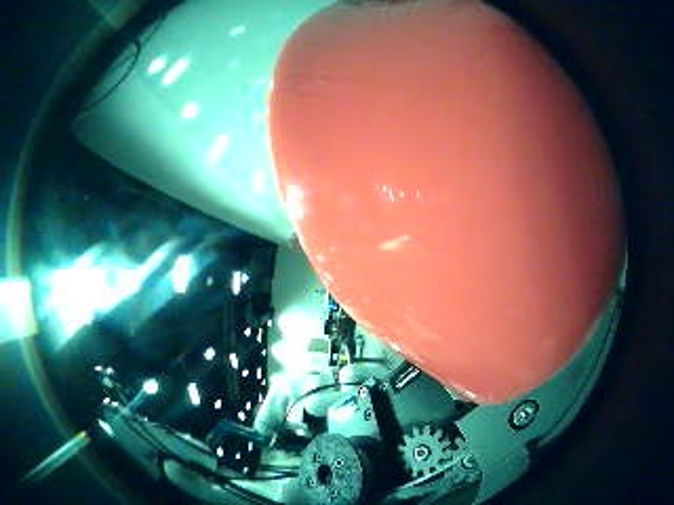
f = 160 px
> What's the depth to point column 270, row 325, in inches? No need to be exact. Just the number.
203
